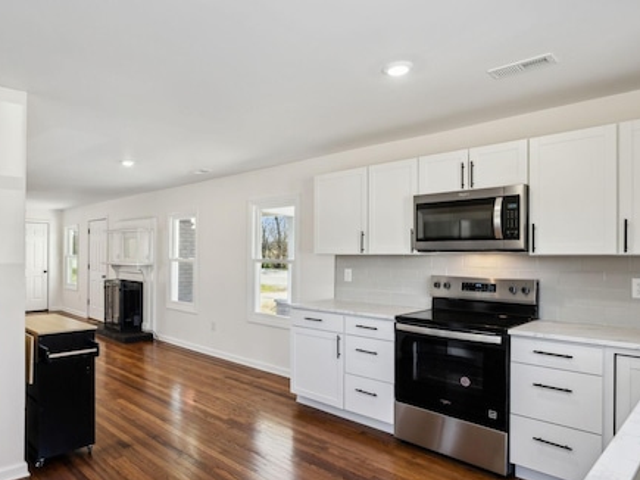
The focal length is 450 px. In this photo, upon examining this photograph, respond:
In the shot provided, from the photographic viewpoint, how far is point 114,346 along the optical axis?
239 inches

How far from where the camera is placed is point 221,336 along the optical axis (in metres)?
5.62

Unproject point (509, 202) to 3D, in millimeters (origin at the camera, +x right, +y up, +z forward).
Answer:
(1189, 229, 3111)

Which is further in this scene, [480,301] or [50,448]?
[480,301]

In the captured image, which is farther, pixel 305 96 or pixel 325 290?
pixel 325 290

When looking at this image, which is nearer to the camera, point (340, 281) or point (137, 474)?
point (137, 474)

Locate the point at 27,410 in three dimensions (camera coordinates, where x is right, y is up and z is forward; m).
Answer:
(-1.96, -1.14, 2.75)

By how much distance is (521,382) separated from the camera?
2.83 m

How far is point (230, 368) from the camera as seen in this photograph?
16.8ft

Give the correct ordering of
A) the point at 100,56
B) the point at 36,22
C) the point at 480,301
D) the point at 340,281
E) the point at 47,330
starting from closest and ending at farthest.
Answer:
the point at 36,22
the point at 100,56
the point at 47,330
the point at 480,301
the point at 340,281

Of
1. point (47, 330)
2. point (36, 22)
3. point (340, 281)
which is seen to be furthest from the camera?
point (340, 281)

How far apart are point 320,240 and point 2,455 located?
2.86 meters

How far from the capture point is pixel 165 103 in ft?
9.70

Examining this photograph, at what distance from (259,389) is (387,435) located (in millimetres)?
1462

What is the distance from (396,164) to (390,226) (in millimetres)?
480

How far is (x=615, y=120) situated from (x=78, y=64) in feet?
10.5

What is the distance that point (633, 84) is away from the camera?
9.71ft

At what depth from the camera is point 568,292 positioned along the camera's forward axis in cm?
323

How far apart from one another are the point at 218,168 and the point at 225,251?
1.08 m

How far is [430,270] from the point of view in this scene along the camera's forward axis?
380 centimetres

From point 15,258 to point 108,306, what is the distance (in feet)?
16.4

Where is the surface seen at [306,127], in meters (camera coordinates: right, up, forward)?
(-0.12, 0.86, 3.58)

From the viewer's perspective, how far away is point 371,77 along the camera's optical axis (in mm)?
2666
